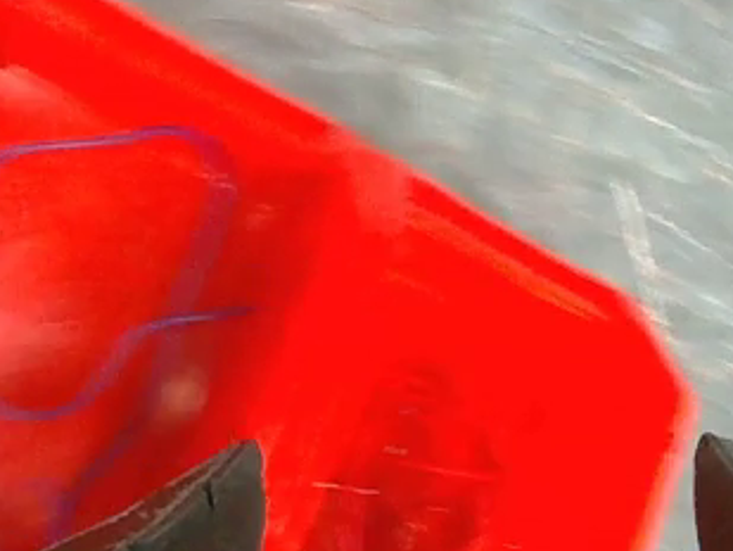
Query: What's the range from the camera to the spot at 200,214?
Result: ~31.1 centimetres
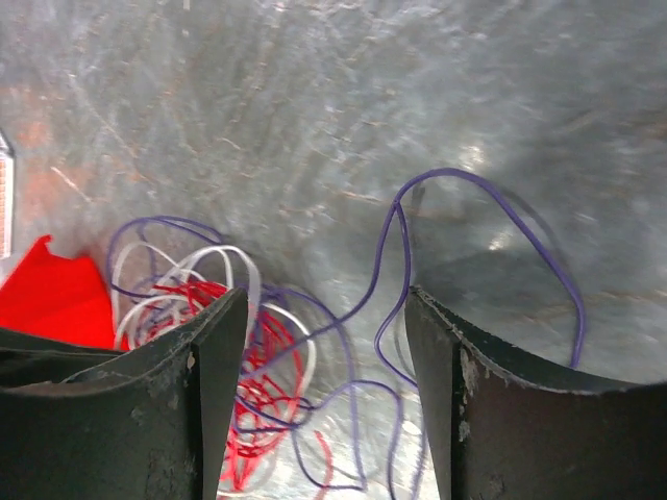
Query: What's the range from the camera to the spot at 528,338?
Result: ~12.9 centimetres
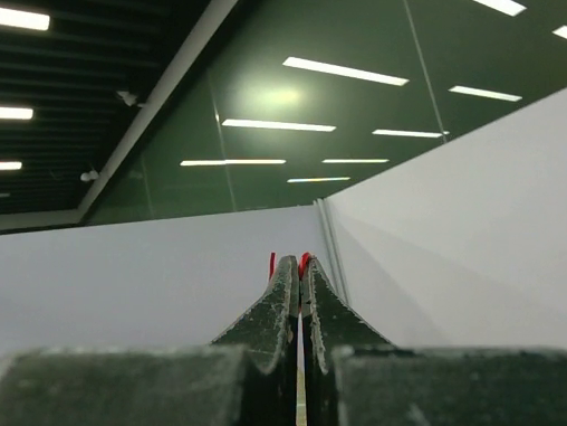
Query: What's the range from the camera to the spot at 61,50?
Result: ~234.3 centimetres
